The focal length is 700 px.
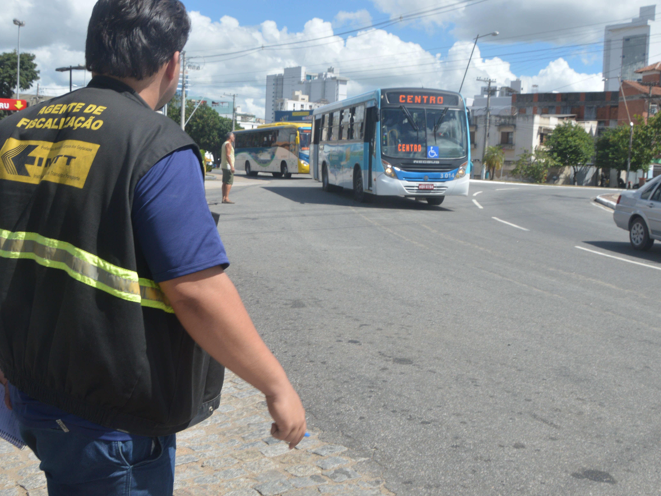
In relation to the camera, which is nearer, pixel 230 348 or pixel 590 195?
pixel 230 348

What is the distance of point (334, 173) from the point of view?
2363 cm

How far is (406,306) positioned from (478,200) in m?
17.9

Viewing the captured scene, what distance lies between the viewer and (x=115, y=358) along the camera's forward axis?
65.5 inches

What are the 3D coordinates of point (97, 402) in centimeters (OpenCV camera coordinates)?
(-56, 37, 170)

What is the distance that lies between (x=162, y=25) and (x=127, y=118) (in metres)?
0.32

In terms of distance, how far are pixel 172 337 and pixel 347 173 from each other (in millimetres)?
20349

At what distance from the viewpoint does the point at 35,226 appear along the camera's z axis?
1734 millimetres

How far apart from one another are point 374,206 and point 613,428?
15.6 meters

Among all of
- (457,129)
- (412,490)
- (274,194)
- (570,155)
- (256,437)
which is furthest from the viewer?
(570,155)

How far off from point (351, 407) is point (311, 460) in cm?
84

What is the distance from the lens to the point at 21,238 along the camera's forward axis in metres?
1.75

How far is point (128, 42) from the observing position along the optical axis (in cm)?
181

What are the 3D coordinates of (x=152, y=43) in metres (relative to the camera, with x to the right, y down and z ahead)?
(-0.46, -0.53, 1.83)

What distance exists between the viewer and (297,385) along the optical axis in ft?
16.5

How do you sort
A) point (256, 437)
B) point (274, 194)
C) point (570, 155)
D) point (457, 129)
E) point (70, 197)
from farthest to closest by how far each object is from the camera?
point (570, 155)
point (274, 194)
point (457, 129)
point (256, 437)
point (70, 197)

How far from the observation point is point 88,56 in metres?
1.85

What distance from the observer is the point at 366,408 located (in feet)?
15.1

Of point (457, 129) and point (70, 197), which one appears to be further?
point (457, 129)

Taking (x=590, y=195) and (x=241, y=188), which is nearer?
(x=241, y=188)

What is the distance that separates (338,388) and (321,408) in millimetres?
365

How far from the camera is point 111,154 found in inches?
63.9

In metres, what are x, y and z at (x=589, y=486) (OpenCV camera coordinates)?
(1.32, 1.21, 3.57)
